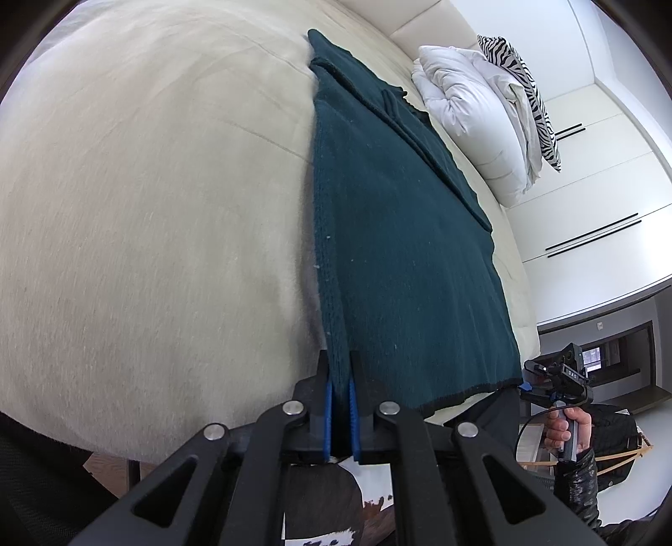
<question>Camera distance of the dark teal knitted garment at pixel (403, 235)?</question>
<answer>Around 0.19 m.</answer>
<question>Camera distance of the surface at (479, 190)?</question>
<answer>Around 0.58 m.</answer>
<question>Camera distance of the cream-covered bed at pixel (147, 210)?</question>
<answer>Around 0.07 m.</answer>
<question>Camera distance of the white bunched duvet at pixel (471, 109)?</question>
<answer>Around 0.49 m.</answer>
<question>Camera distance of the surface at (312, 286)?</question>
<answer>Around 0.12 m.</answer>
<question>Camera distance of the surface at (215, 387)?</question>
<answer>Around 0.07 m.</answer>
